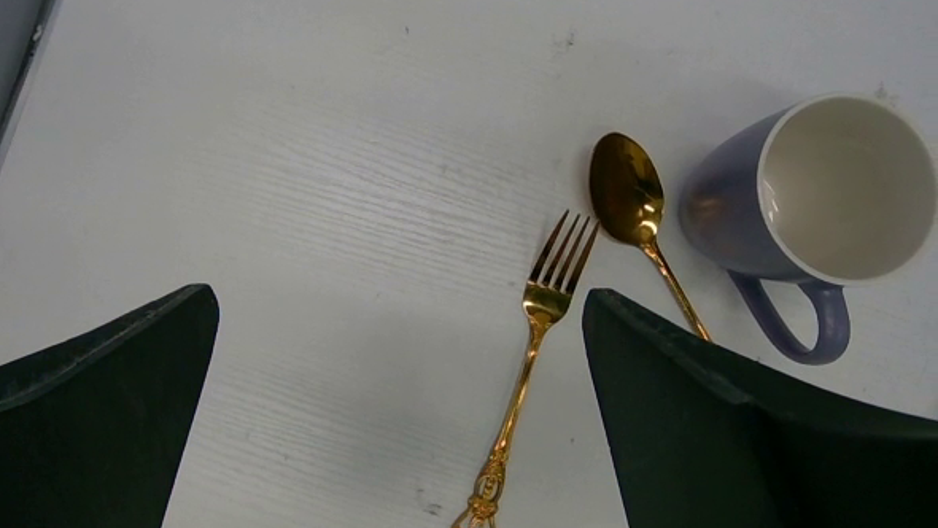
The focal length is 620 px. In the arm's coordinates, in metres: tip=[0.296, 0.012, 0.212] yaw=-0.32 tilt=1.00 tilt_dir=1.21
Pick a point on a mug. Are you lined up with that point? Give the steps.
Mug: pixel (816, 201)
Going straight down, the gripper lands at: (390, 301)
Offset right in the picture ≈ 0.220 m
Offset up in the picture ≈ 0.053 m
Picture right, in the arm's axes = (cos(yaw), sin(yaw)) = (cos(-0.32), sin(-0.32)) = (0.949, -0.315)
Picture up, in the arm's axes = (-sin(yaw), cos(yaw)) = (0.315, 0.949)
Move = offset right × picture right + offset up × picture up = 0.220 × (0.949, -0.315) + 0.053 × (0.315, 0.949) = (0.225, -0.019) m
Goal = tip + move = (0.296, 0.012) + (0.225, -0.019) = (0.521, -0.007) m
Length of the move = √(0.225² + (-0.019)²) = 0.226 m
Lined up (within 0.02 m)? 0.226 ≥ 0.02, so no
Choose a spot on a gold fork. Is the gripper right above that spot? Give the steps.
Gold fork: pixel (547, 296)
Going straight down, the gripper lands at: (390, 301)
Offset right in the picture ≈ 0.087 m
Offset up in the picture ≈ 0.004 m
Picture right, in the arm's axes = (cos(yaw), sin(yaw)) = (cos(-0.32), sin(-0.32)) = (0.949, -0.315)
Picture up, in the arm's axes = (-sin(yaw), cos(yaw)) = (0.315, 0.949)
Move = offset right × picture right + offset up × picture up = 0.087 × (0.949, -0.315) + 0.004 × (0.315, 0.949) = (0.084, -0.024) m
Goal = tip + move = (0.296, 0.012) + (0.084, -0.024) = (0.380, -0.012) m
Length of the move = √(0.084² + (-0.024)²) = 0.087 m
Lined up (within 0.02 m)? 0.087 ≥ 0.02, so no
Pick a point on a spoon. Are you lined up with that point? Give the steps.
Spoon: pixel (625, 186)
Going straight down, the gripper lands at: (390, 301)
Offset right in the picture ≈ 0.124 m
Offset up in the picture ≈ 0.061 m
Picture right, in the arm's axes = (cos(yaw), sin(yaw)) = (cos(-0.32), sin(-0.32)) = (0.949, -0.315)
Picture up, in the arm's axes = (-sin(yaw), cos(yaw)) = (0.315, 0.949)
Move = offset right × picture right + offset up × picture up = 0.124 × (0.949, -0.315) + 0.061 × (0.315, 0.949) = (0.137, 0.019) m
Goal = tip + move = (0.296, 0.012) + (0.137, 0.019) = (0.433, 0.031) m
Length of the move = √(0.137² + 0.019²) = 0.138 m
Lined up (within 0.02 m)? 0.138 ≥ 0.02, so no
